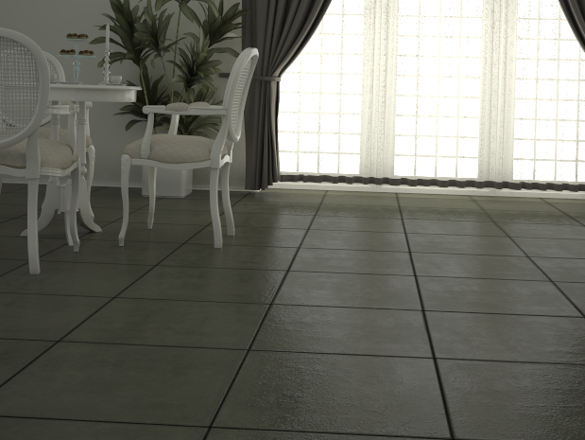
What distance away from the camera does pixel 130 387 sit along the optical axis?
240cm

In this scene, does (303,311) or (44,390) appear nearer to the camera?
(44,390)

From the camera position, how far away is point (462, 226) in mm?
5348

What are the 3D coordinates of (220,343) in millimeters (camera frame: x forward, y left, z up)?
(2811, 231, -392)

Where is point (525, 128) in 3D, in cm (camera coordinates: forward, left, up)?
(667, -189, 74)

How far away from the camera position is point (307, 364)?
2.61 m

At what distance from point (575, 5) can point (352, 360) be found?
15.0ft

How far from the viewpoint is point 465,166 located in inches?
263

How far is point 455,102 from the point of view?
21.9 ft

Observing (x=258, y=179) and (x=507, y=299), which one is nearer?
(x=507, y=299)

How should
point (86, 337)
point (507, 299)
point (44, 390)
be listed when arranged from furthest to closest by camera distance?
1. point (507, 299)
2. point (86, 337)
3. point (44, 390)

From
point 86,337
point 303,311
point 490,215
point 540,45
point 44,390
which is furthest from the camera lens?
point 540,45

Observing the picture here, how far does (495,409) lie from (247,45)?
482cm

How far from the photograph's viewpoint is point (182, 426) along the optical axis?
7.02ft

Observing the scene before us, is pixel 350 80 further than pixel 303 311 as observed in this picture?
Yes

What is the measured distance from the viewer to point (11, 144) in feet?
11.9

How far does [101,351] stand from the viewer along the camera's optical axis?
270cm

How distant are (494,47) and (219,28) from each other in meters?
2.22

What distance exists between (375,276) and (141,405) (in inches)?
69.3

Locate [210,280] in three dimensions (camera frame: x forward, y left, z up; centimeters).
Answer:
(370, 35, -25)

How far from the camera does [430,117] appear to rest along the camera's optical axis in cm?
667

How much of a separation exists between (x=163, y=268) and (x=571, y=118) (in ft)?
13.3

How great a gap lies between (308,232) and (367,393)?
2652 millimetres
